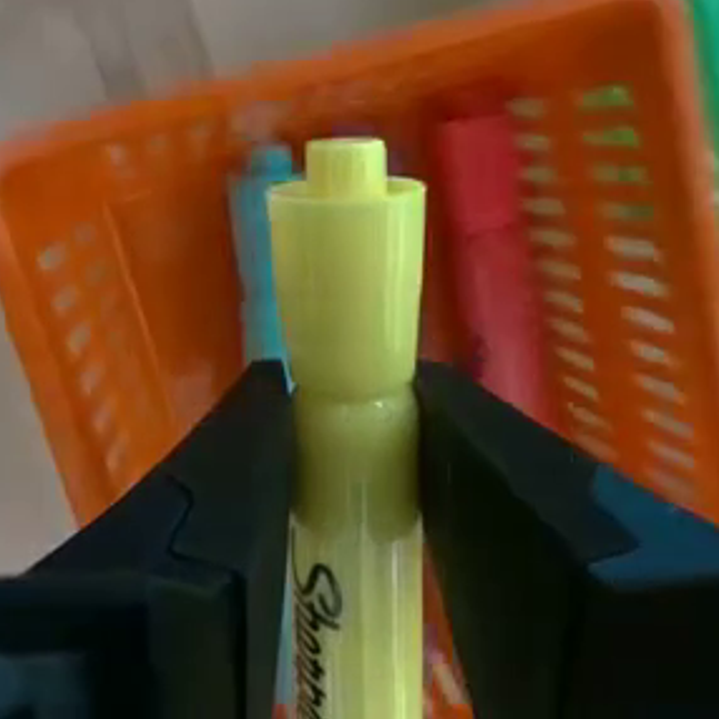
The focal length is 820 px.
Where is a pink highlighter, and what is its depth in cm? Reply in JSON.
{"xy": [473, 137], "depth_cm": 17.0}
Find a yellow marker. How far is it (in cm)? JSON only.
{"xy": [350, 212], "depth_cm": 8.8}
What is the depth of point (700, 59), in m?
0.134
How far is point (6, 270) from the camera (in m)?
0.117
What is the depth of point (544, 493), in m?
0.071
